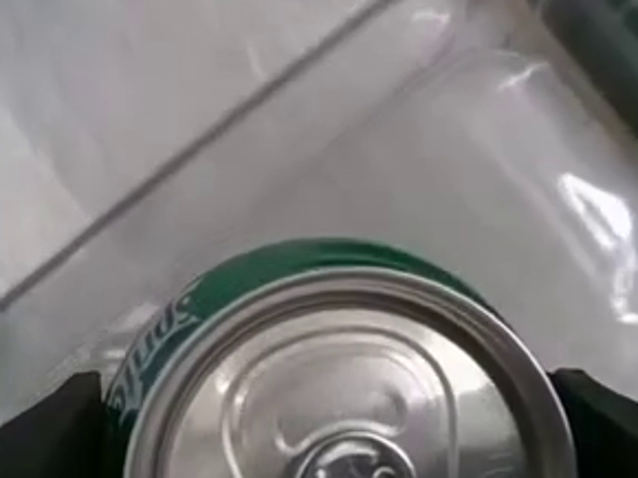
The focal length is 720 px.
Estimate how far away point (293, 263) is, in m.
0.09
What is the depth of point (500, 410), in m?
0.09
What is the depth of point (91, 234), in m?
0.21
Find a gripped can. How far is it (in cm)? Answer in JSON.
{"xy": [348, 474], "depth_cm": 8.1}
